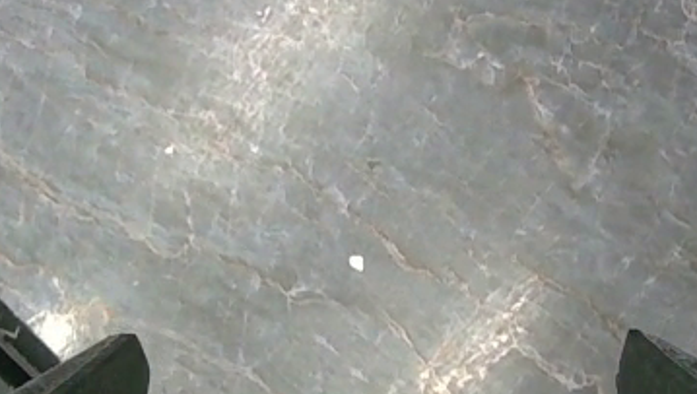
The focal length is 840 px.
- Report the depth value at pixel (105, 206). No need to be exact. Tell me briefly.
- Maybe 0.40 m.
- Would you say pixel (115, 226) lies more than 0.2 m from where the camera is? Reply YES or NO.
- YES
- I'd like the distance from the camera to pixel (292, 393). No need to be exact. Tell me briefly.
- 0.38 m.
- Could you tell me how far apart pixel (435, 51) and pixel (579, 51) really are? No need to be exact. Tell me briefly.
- Somewhere around 0.06 m.
